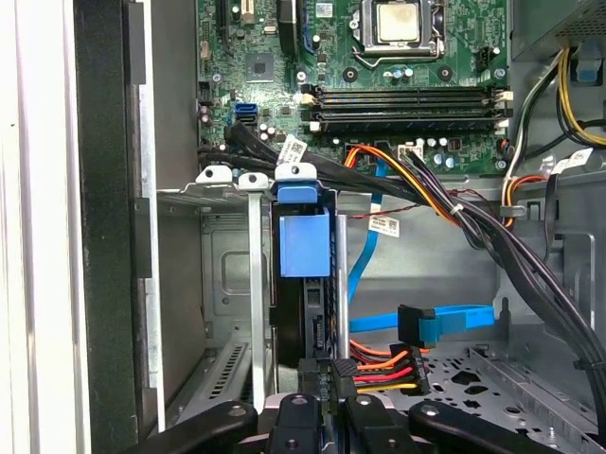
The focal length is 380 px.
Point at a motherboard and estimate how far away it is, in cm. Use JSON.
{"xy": [339, 75], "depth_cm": 29.9}
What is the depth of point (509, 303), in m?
0.262
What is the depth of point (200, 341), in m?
0.283
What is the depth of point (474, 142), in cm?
30.0
